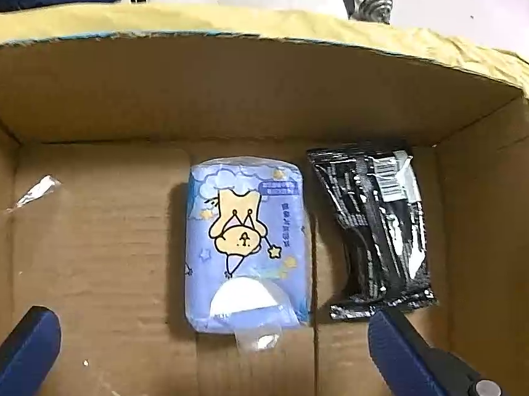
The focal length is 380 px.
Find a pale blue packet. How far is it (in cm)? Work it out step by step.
Location: (245, 212)
Edge pixels: (245, 157), (247, 332)
Size in the image = sqrt((247 - 245)**2 + (332 - 157)**2) = 175 px
Real size ~ 10.4 cm
Depth = focal length * real size / size in the image = 380 * 10.4 / 175 = 22.6 cm
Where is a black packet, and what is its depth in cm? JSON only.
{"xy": [372, 187], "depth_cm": 24.4}
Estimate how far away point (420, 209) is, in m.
0.242
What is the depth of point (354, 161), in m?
0.248
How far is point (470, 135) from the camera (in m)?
0.232
